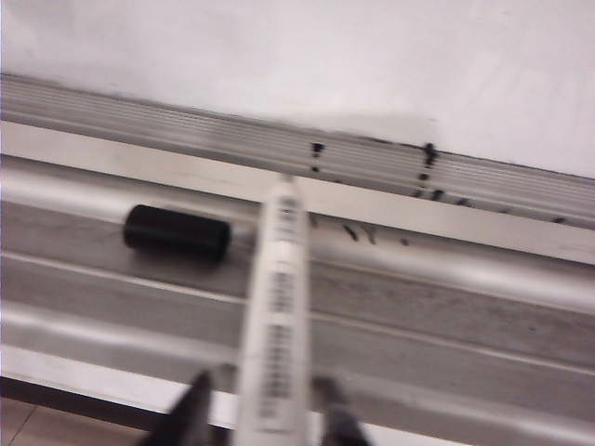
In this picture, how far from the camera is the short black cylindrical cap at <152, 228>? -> Around 5.4 inches.
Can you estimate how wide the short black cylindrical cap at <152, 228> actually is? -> Around 0.5 inches.
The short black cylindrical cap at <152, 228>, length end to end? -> Around 1.3 inches.
